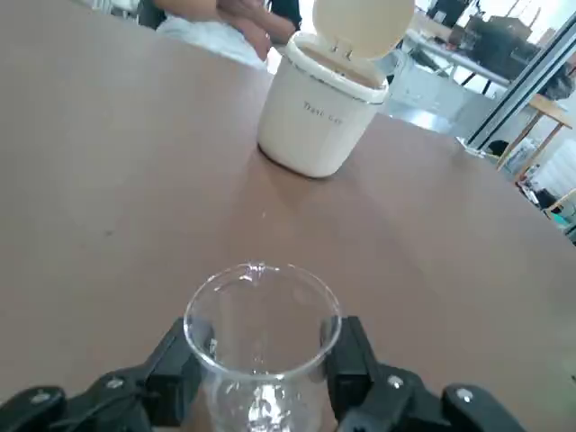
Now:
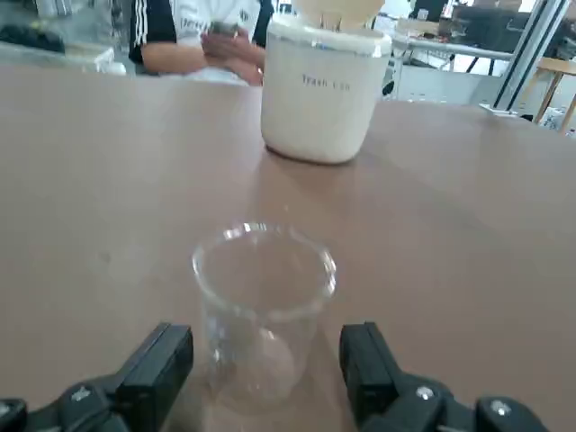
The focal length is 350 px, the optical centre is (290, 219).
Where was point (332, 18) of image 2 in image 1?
[345, 46]
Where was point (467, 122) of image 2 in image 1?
[439, 155]
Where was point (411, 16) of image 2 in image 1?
[429, 14]
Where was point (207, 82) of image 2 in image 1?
[213, 53]
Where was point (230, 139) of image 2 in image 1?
[228, 131]
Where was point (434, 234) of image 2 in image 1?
[375, 263]
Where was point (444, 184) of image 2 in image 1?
[398, 217]
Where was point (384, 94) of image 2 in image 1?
hidden
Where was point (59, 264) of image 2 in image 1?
[73, 233]
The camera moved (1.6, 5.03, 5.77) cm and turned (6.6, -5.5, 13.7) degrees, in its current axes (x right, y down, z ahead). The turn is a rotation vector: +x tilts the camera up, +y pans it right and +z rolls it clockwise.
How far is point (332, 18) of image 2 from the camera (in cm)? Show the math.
In image 1: (345, 46)
Lens distortion: small
With the camera's turn undone = (345, 46) rotated by (-6.6, 5.5, -13.7) degrees = (339, 80)
Disparity in y = 80 − 18 = 62 px
Pixels from centre = 80 − 219 = -139 px
Depth = (focal length × move down − pixels from centre × move ahead) / disparity = (350 × 5.03 − (-139) × 5.77) / 62 = (1760.5 − (-802.03)) / 62 = 2562.53 / 62 = 41.3 cm
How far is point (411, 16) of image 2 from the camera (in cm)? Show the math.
In image 1: (429, 14)
Lens distortion: small
With the camera's turn undone = (429, 14) rotated by (-6.6, 5.5, -13.7) degrees = (411, 29)
Disparity in y = 29 − 16 = 13 px
Pixels from centre = 29 − 219 = -190 px
Depth = (focal length × move down − pixels from centre × move ahead) / disparity = (350 × 5.03 − (-190) × 5.77) / 13 = (1760.5 − (-1096.3)) / 13 = 2856.8 / 13 = 219.8 cm
